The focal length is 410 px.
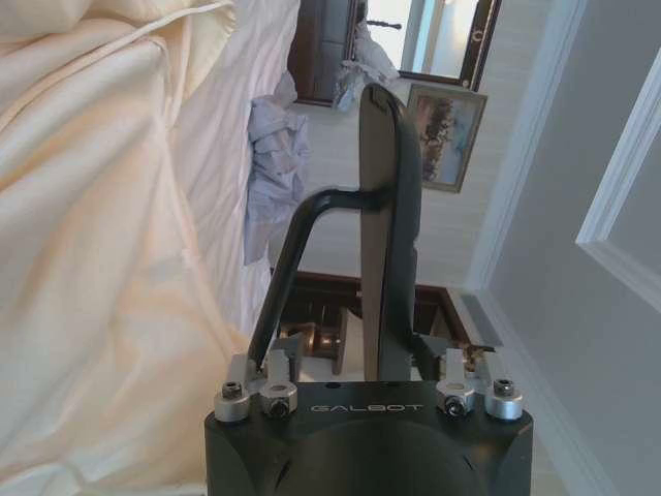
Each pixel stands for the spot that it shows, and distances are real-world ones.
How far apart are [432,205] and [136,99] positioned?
3493 mm

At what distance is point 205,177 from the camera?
506 millimetres

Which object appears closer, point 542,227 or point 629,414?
point 629,414

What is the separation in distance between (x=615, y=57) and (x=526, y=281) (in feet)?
5.37

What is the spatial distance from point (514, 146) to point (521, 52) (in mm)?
706

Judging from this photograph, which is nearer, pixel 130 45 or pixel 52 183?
pixel 52 183

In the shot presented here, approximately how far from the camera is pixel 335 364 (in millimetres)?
2735

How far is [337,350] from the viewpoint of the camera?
104.57 inches

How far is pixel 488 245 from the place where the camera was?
3761mm

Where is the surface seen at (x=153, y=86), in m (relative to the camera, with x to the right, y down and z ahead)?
(-0.126, -0.117, 0.282)

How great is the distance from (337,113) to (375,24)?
68.3cm

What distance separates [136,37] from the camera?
0.26 m

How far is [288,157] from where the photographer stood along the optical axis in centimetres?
93.4

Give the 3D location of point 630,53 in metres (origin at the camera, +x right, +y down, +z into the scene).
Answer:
(1.752, -1.183, 2.389)

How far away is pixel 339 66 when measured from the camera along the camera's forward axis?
2.65 m

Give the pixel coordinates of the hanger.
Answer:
[386,239]

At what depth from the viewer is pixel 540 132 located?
3.26 m

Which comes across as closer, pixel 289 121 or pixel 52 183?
pixel 52 183
